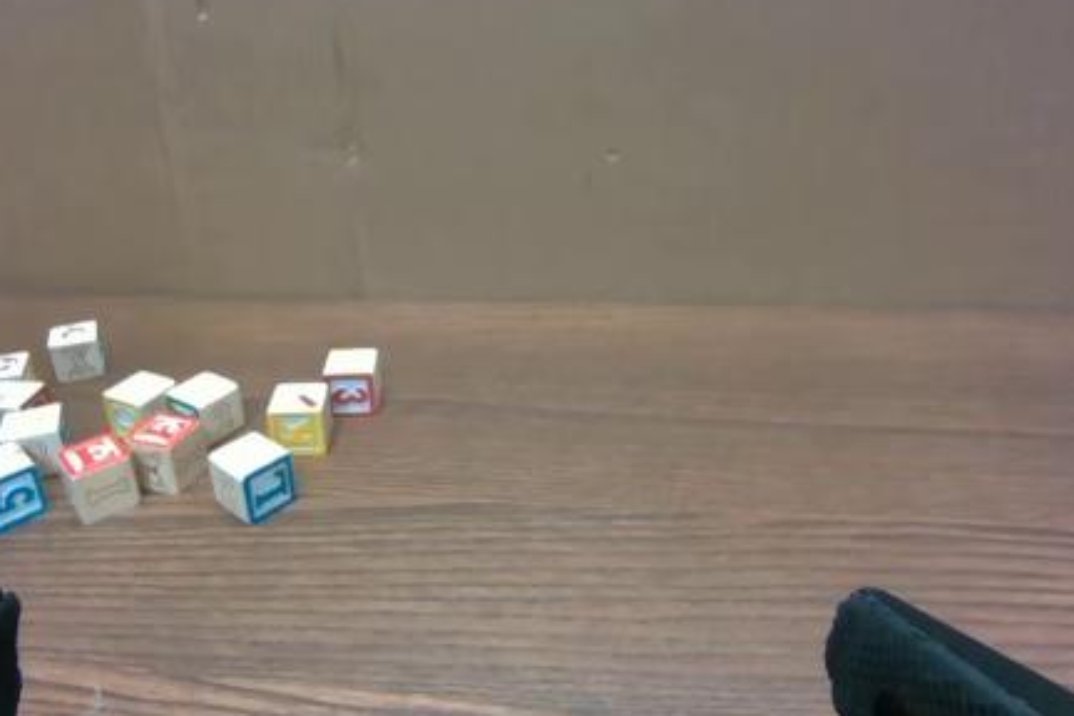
Hey, quick question: would the yellow-faced cube at (299, 399) be too wide for the gripper if the fingers open to 7.1 cm? Answer in JSON.
Answer:
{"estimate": false}
where is the yellow-faced cube at (299, 399) relative to the lettered cube at (95, 461) in camera left/right, up/down, forward/back terms? Give it in centimeters. Positive means right and down and forward. Answer in JSON.
Answer:
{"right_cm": 9.4, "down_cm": -2.8, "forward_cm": 4.6}
